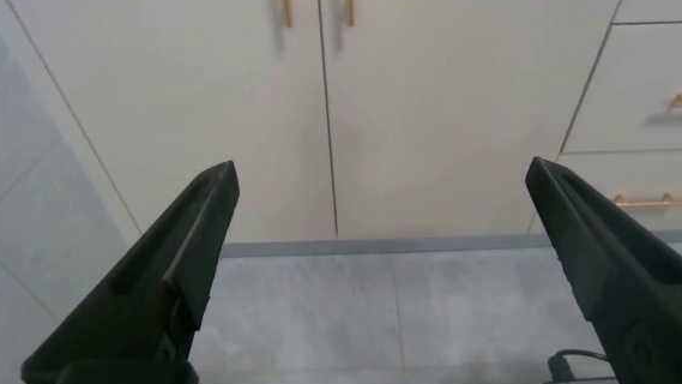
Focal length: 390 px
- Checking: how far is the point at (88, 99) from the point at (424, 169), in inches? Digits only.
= 21.6
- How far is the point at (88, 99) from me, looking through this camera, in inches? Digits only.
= 23.9
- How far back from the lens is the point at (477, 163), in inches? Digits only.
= 26.8
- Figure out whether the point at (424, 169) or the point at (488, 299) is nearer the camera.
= point at (424, 169)
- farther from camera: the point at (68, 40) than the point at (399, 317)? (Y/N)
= N
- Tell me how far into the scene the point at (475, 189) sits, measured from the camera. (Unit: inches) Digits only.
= 28.3
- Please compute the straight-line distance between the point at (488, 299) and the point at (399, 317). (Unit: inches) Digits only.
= 7.9
